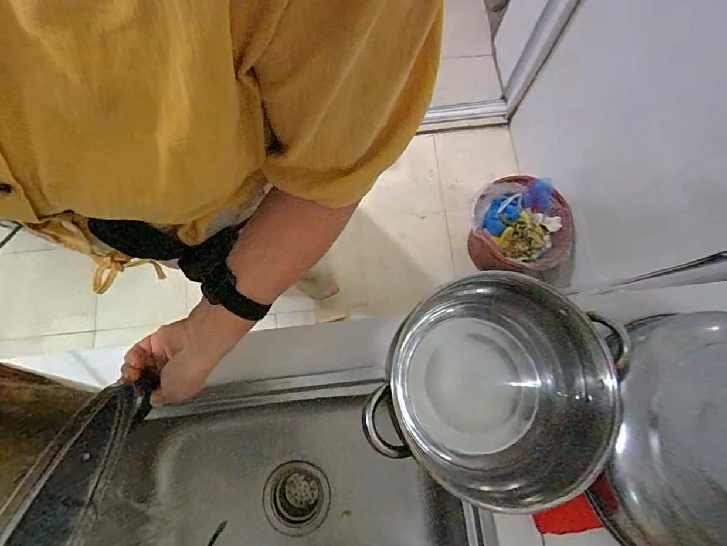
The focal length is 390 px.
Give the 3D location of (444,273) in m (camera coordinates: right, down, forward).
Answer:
(0.284, 0.001, 1.349)

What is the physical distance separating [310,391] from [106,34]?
452mm

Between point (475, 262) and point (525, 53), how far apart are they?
709mm

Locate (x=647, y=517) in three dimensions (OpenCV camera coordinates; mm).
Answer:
(293, 252, 399)

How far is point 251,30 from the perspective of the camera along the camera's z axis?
6.83 inches

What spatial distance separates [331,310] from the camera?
124.1 centimetres

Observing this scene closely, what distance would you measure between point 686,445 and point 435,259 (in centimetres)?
99.4

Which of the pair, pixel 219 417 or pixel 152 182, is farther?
pixel 219 417

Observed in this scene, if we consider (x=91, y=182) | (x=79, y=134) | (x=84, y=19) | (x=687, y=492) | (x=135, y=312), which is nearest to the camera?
(x=84, y=19)

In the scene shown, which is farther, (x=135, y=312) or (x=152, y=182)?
(x=135, y=312)

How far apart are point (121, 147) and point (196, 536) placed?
0.67 m

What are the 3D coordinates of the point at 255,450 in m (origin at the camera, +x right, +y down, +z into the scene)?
(-0.196, 0.323, 0.702)

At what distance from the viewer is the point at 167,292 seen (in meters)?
1.32

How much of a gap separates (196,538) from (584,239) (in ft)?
3.74

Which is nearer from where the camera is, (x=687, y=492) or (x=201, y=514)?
(x=687, y=492)

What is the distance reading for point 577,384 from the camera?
441 mm

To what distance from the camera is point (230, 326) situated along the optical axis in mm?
392

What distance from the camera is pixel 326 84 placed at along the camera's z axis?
19.5 cm

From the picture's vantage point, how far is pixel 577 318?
0.43m

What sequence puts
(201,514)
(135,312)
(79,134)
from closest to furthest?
1. (79,134)
2. (201,514)
3. (135,312)

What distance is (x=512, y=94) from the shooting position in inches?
55.22

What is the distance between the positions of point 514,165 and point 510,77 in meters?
0.32

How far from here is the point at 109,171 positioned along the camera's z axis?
212mm
